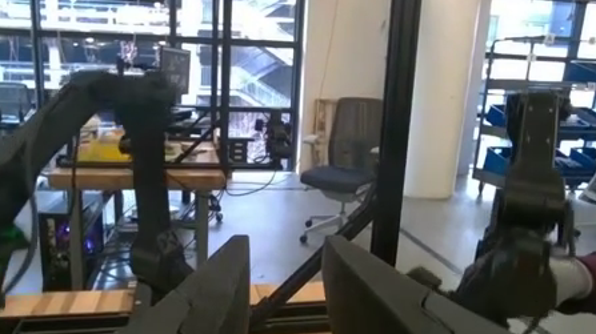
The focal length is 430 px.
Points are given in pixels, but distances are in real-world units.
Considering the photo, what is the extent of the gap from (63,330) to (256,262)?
2.313 meters

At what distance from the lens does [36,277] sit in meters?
2.488

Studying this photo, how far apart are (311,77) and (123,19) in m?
1.923

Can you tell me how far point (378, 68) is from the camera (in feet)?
14.627

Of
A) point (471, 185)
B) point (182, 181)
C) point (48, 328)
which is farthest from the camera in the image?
point (471, 185)

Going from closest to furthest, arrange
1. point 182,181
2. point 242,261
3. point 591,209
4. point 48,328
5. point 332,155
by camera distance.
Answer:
point 242,261 → point 48,328 → point 182,181 → point 332,155 → point 591,209

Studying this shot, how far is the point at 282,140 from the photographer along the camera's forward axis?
81.89 inches

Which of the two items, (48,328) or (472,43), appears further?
(472,43)

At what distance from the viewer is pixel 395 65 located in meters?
0.688

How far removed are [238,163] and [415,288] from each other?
222.3cm

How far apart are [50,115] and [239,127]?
7.228ft

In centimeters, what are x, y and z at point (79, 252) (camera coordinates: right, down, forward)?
(-105.9, 41.3, 197.7)

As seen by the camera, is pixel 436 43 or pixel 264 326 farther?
pixel 436 43

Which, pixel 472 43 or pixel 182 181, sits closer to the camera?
pixel 182 181

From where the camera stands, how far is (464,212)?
14.928 feet

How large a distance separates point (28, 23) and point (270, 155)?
3.286m

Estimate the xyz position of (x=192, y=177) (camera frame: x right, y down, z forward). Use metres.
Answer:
(-0.472, 0.048, 1.889)

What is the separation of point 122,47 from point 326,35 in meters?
2.005

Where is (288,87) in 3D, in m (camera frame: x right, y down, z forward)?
(-0.111, -0.825, 4.505)

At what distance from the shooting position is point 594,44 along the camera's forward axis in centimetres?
497.6

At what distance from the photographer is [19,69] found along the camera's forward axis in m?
3.913

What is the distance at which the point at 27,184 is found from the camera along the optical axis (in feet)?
1.398

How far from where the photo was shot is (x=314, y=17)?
4.368m
